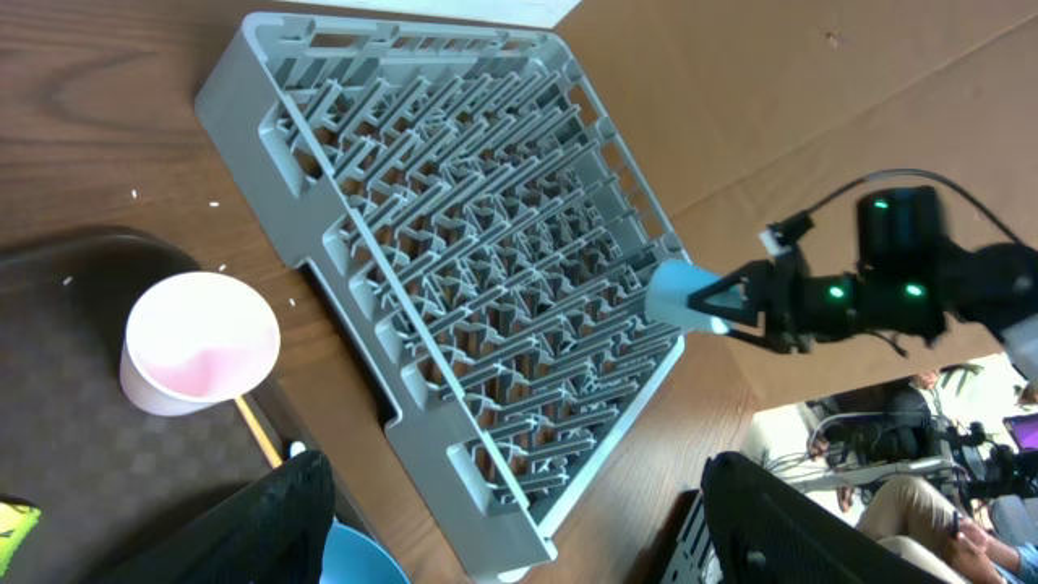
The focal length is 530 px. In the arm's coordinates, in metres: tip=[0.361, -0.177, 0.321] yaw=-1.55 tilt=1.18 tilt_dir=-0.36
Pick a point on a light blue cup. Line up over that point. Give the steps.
Light blue cup: at (359, 562)
Where the gripper would land: (131, 577)
Gap right in the image: about 0.121 m
Gap up in the image: about 0.015 m
Image right, in the arm's axes = (cos(yaw), sin(yaw)) = (cos(-1.55), sin(-1.55)) = (0.021, -1.000)
Image up, in the arm's axes = (-sin(yaw), cos(yaw)) = (1.000, 0.021)
Move = gap right * image right + gap up * image up = 0.121 * (0.021, -1.000) + 0.015 * (1.000, 0.021) = (0.018, -0.121) m
Goal = tip + move = (0.361, -0.177) + (0.018, -0.121) = (0.379, -0.298) m
Distance to move = sqrt(0.018^2 + (-0.121)^2) = 0.122 m
Lined up before moving (within 0.02 m)? 0.122 >= 0.02, so no
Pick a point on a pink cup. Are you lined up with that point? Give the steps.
Pink cup: at (203, 334)
Where the gripper would land: (131, 577)
Gap right in the image: about -0.017 m, after correcting for the viewing angle (in raw pixels, the point is right of the landing spot)
Gap up in the image: about 0.126 m
Image right, in the arm's axes = (cos(yaw), sin(yaw)) = (cos(-1.55), sin(-1.55)) = (0.021, -1.000)
Image up, in the arm's axes = (-sin(yaw), cos(yaw)) = (1.000, 0.021)
Move = gap right * image right + gap up * image up = -0.017 * (0.021, -1.000) + 0.126 * (1.000, 0.021) = (0.126, 0.020) m
Goal = tip + move = (0.361, -0.177) + (0.126, 0.020) = (0.487, -0.157) m
Distance to move = sqrt(0.126^2 + 0.020^2) = 0.128 m
Lined up (within 0.02 m)? 0.128 >= 0.02, so no
